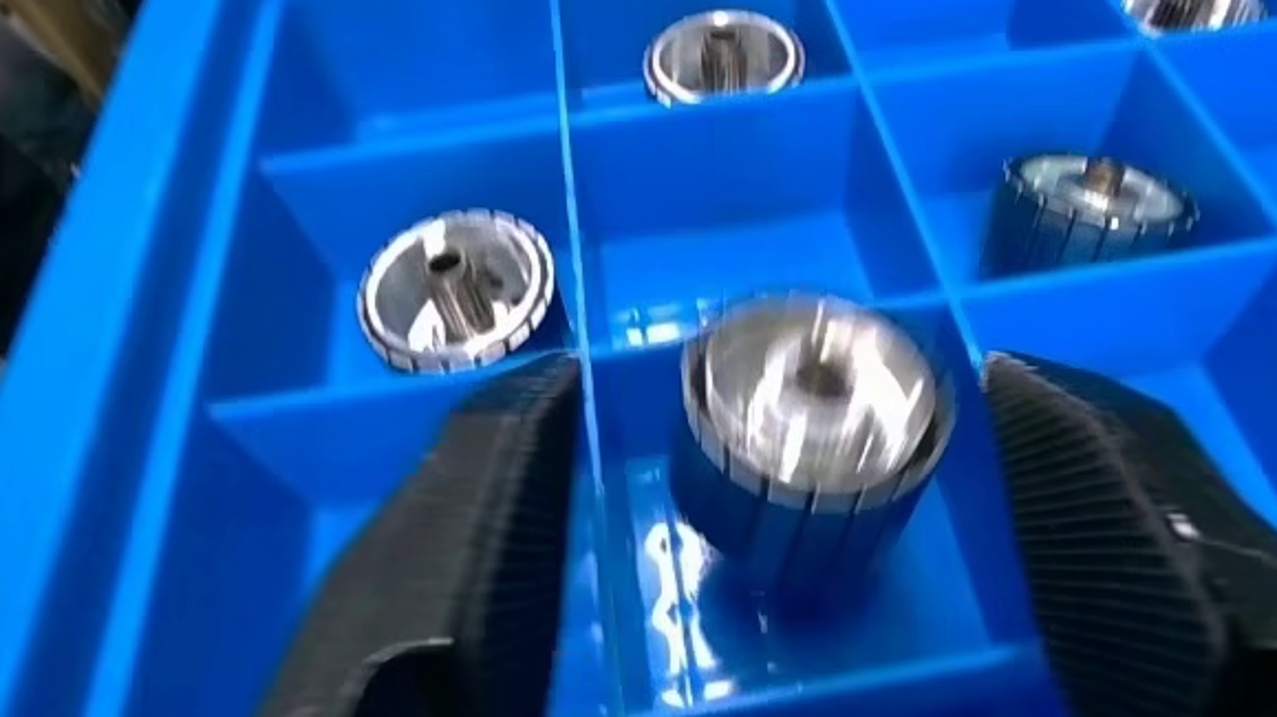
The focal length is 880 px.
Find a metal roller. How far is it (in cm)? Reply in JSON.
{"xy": [812, 442], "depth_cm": 11.0}
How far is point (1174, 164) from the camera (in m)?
0.160
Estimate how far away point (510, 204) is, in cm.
16.3
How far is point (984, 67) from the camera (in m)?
0.160
